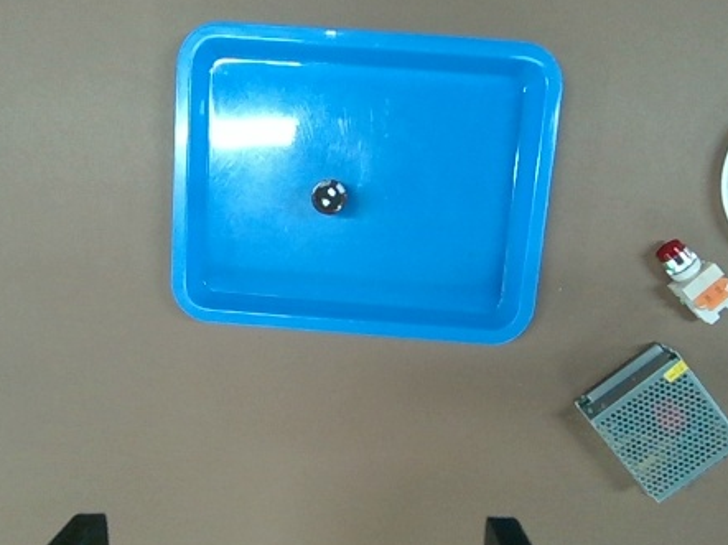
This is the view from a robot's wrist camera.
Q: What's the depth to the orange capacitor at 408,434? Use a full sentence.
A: I can't tell, because I don't see any orange capacitor.
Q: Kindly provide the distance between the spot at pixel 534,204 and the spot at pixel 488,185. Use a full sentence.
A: In the real scene, the spot at pixel 534,204 and the spot at pixel 488,185 are separated by 1.9 inches, point to point.
